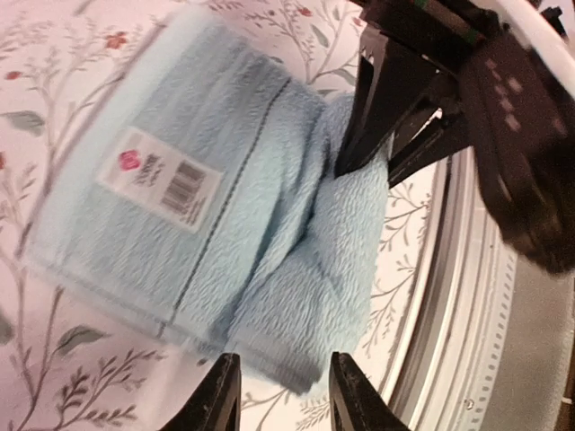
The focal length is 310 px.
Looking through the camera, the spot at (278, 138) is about 15.9 cm away.
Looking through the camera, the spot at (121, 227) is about 12.4 cm away.
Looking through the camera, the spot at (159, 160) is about 13.7 cm away.
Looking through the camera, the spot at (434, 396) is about 18.9 cm away.
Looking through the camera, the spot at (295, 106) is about 17.4 cm away.
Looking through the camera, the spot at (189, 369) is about 12.5 cm away.
